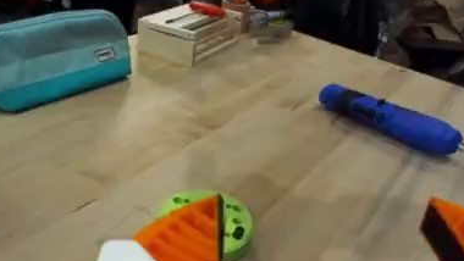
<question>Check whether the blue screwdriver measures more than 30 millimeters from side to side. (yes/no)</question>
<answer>yes</answer>
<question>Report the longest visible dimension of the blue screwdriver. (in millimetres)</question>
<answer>around 209 millimeters</answer>
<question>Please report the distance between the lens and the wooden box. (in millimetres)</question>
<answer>around 736 millimeters</answer>
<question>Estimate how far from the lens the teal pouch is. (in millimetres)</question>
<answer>around 552 millimeters</answer>
